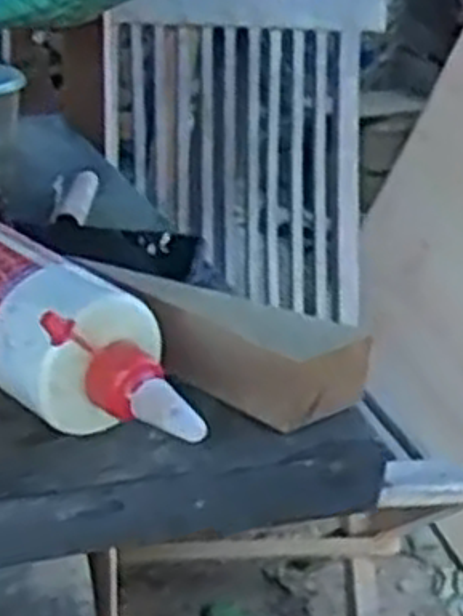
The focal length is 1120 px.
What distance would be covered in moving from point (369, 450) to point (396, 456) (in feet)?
2.856

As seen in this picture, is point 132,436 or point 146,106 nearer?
point 132,436

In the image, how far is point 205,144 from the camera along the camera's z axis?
1616mm

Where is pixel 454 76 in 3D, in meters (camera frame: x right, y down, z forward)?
(0.468, -0.490, 2.495)

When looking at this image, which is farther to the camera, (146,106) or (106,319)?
(146,106)

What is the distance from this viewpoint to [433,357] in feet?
7.176

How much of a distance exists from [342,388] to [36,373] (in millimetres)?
148

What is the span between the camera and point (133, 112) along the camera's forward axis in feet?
5.691

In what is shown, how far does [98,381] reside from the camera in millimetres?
466

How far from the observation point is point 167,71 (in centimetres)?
167.9

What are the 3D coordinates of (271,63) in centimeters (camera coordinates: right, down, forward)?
(5.4, -34.4, 163.1)

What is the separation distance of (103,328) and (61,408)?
39 mm

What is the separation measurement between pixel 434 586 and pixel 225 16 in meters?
1.016

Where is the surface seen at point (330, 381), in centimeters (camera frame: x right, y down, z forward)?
(4.5, 3.4, 52.2)

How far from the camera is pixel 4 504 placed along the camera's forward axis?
44.5cm

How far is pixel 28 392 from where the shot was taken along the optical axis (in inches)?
18.65

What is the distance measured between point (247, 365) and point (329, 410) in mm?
43

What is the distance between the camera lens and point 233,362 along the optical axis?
528 mm

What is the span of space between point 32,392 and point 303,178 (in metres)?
1.241

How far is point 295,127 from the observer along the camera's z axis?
1.650 meters
